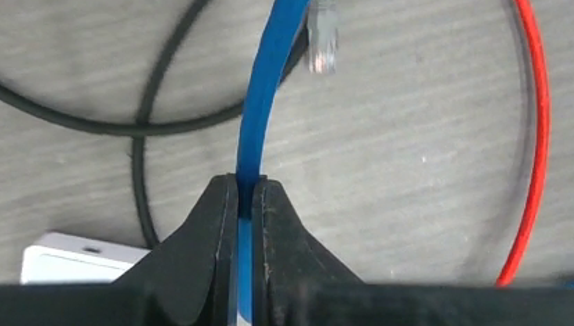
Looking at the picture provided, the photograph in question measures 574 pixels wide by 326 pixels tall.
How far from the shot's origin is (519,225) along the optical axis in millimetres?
327

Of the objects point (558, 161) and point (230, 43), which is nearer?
point (230, 43)

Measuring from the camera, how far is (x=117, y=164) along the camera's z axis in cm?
29.8

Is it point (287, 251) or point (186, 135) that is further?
point (186, 135)

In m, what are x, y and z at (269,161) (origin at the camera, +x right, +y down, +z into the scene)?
(-0.009, -0.001, 0.306)

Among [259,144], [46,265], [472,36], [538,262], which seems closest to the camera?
[259,144]

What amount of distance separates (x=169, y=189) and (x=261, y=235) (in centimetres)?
20.3

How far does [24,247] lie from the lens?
301 mm

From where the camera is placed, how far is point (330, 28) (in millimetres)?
281

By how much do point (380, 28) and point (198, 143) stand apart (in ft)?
0.354

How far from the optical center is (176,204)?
306mm

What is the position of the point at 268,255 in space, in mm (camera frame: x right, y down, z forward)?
(-3, 15, 96)

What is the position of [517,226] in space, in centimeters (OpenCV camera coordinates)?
(12.2, 3.3, 32.7)

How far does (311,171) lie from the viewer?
30.9 centimetres

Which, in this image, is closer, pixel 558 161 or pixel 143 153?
pixel 143 153

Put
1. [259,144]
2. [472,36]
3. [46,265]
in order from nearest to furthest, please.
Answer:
1. [259,144]
2. [46,265]
3. [472,36]

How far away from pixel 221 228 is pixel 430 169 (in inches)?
8.79

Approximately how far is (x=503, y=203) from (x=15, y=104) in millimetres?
253

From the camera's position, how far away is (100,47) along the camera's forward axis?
0.286 meters

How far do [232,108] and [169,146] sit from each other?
0.038m

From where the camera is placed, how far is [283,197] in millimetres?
132

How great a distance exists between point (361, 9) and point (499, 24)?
0.235ft

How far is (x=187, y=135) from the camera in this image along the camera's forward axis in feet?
0.983
